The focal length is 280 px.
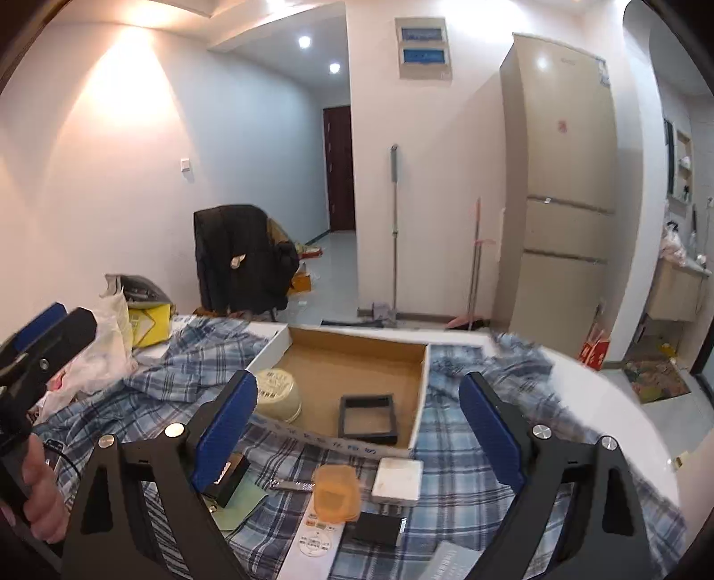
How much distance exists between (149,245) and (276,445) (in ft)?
5.960

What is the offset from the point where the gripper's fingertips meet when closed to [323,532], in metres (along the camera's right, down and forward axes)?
(-0.030, 0.175, 0.050)

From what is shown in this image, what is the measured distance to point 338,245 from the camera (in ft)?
12.573

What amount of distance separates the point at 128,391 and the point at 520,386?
1.907 feet

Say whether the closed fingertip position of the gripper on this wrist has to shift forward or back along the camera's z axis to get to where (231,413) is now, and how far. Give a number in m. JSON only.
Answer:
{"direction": "back", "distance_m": 0.043}

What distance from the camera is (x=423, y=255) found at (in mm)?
1687

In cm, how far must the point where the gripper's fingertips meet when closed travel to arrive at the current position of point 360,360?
30.5

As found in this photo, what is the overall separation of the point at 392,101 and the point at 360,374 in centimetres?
161.6

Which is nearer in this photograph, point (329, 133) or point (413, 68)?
point (413, 68)

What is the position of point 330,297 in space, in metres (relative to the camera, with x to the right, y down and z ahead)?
(-0.221, -0.005, 2.343)

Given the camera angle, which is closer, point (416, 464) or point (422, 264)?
point (416, 464)

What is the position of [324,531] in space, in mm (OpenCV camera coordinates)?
(-29, 211, 180)

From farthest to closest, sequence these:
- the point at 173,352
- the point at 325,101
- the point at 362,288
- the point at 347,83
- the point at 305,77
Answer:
the point at 325,101, the point at 347,83, the point at 305,77, the point at 362,288, the point at 173,352

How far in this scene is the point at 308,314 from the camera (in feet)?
6.846

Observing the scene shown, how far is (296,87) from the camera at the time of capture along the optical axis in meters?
2.892

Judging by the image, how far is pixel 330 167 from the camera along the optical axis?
13.635 feet

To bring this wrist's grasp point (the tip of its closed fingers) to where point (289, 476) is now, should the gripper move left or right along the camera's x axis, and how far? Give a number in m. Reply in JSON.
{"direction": "left", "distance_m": 0.074}

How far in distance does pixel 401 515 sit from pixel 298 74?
4.018 metres

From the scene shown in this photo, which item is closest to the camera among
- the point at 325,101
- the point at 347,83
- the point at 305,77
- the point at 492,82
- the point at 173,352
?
the point at 173,352

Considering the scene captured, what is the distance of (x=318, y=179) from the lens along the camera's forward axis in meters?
4.003

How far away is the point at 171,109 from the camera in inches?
51.28

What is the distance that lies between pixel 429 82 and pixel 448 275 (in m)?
1.241

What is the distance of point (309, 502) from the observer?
0.211m

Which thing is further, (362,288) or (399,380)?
(362,288)

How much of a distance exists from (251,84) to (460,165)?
7.709ft

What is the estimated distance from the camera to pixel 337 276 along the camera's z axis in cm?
277.3

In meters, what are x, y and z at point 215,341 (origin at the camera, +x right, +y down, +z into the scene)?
(-0.260, 0.082, 0.457)
